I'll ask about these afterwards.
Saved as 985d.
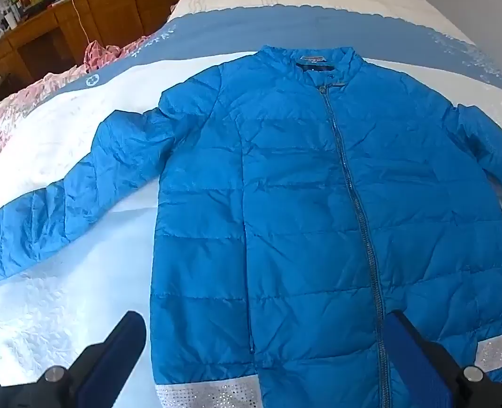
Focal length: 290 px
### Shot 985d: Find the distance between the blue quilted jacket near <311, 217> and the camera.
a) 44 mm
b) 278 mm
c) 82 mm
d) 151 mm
b

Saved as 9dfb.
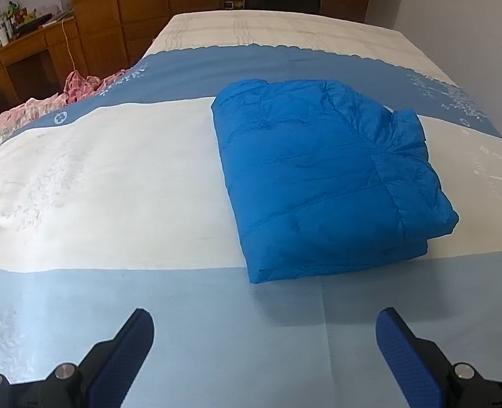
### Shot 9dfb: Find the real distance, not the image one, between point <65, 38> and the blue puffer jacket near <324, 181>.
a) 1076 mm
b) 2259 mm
b

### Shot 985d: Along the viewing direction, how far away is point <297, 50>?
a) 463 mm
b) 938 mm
a

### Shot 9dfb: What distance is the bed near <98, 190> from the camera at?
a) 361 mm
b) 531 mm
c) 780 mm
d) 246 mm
a

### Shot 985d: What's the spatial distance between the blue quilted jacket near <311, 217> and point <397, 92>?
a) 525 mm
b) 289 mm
b

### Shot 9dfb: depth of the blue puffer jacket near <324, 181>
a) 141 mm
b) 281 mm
b

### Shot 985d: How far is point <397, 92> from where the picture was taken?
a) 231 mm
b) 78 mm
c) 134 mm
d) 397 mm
d

